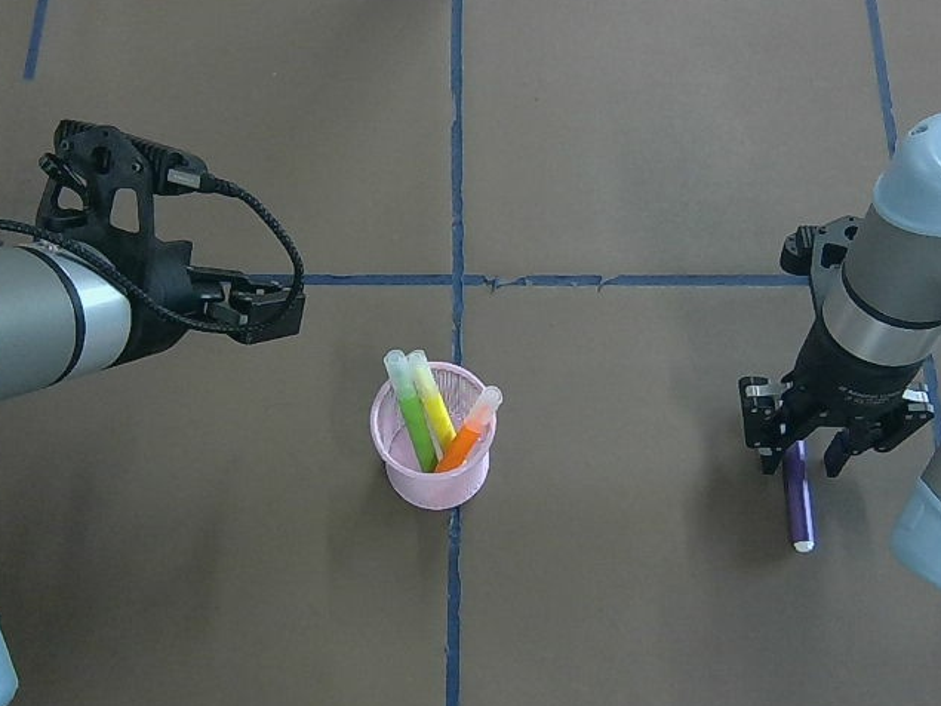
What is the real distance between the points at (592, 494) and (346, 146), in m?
0.390
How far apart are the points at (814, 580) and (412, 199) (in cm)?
47.0
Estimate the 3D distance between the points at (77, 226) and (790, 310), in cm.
58.7
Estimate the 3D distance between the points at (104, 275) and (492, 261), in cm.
41.4
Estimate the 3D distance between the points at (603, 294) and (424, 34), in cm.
31.6
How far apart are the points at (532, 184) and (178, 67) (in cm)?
35.4
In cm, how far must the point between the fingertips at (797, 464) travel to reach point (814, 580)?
9.2
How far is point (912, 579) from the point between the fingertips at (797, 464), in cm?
12.3
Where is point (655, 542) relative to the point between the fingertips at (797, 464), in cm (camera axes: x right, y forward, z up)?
-11.7, -1.5, -6.0
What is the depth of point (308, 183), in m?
0.933
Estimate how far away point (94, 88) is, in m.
0.963
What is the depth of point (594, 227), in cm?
92.3
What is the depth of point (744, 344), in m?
0.882
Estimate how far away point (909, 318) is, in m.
0.620
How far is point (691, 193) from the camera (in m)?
0.934
